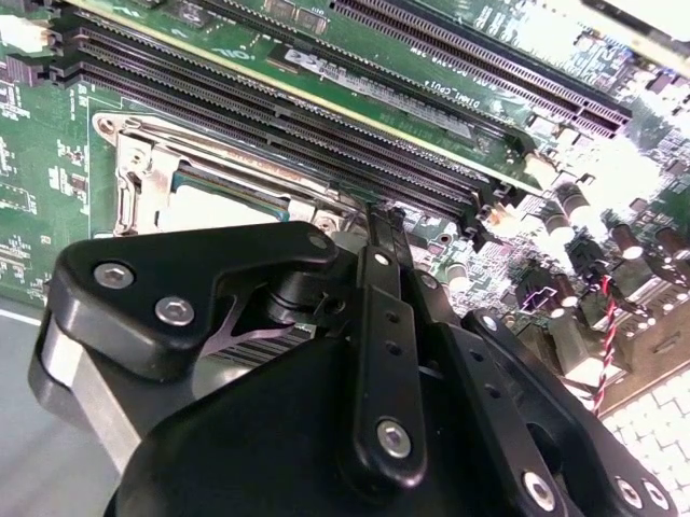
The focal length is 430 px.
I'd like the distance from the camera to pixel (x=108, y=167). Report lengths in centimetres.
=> around 15.5 cm
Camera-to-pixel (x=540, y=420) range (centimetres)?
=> around 9.7 cm
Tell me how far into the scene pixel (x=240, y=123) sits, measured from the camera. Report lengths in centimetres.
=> around 13.5 cm
